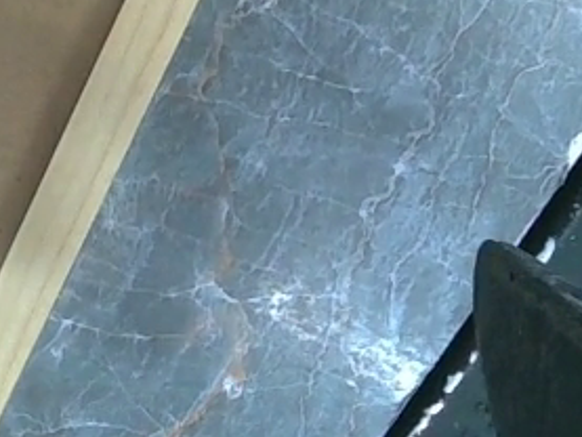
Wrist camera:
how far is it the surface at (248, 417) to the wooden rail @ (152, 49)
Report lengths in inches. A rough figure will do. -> 4 inches
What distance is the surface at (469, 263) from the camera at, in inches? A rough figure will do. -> 9 inches
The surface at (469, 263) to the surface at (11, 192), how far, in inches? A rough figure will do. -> 5 inches
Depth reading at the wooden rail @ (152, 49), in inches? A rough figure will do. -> 9 inches
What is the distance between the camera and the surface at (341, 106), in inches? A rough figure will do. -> 9 inches
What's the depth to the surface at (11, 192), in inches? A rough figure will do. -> 9 inches
